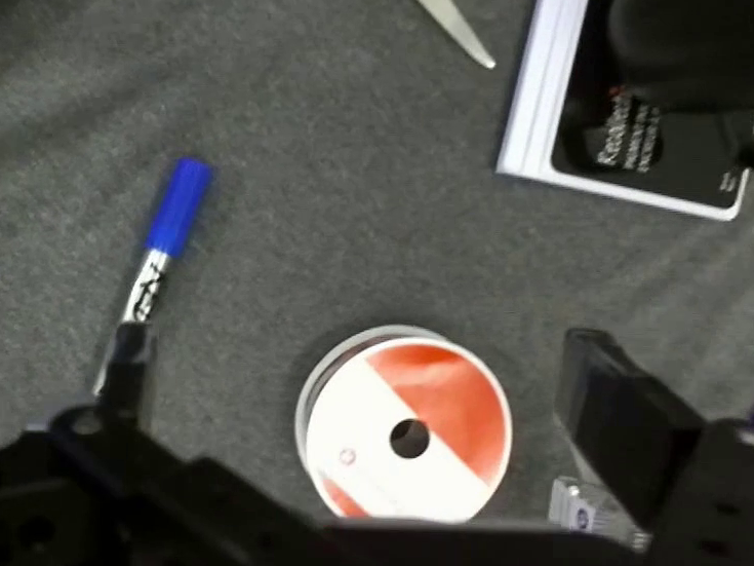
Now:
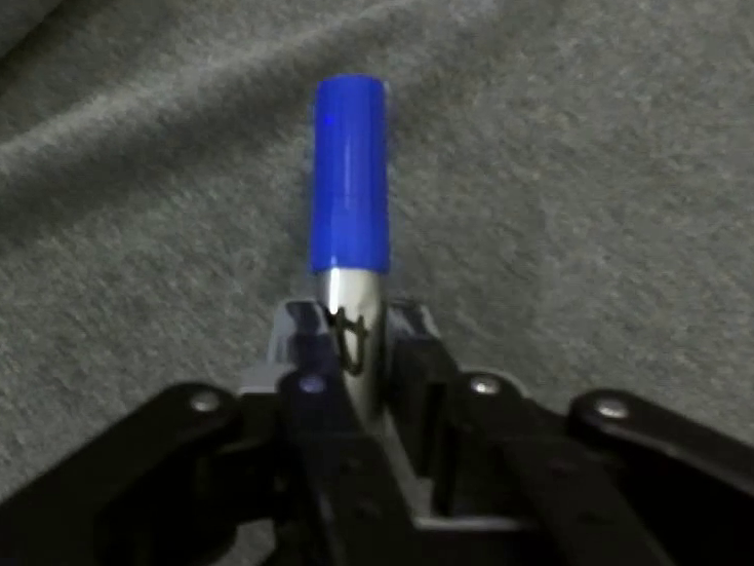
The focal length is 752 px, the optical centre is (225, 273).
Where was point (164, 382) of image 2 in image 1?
[26, 272]
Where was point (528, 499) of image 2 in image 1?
on the gripper
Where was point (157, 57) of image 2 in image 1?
[23, 69]
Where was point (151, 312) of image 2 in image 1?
[18, 231]
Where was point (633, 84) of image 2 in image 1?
[307, 113]
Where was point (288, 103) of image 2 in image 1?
[104, 111]
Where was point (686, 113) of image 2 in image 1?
[332, 133]
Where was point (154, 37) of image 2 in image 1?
[20, 56]
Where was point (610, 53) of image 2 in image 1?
[297, 93]
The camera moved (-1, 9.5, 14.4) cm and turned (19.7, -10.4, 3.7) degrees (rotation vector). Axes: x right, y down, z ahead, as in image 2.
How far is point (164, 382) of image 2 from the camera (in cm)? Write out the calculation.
In image 1: (26, 272)
Lens distortion: small
Corrected for the turn = (26, 272) rotated by (-19.7, 10.4, -3.7) degrees = (169, 547)
Disparity in y = 547 − 382 = 165 px
Pixels from centre = 547 − 273 = 274 px
Depth = (focal length × move down − pixels from centre × move ahead) / disparity = (752 × 9.5 − 274 × 14.4) / 165 = (7144 − 3945.6) / 165 = 3198.4 / 165 = 19.4 cm
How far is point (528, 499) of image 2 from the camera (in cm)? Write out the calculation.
In image 1: it moves with the camera, so can't triangulate
Depth ≈ 9.2 cm
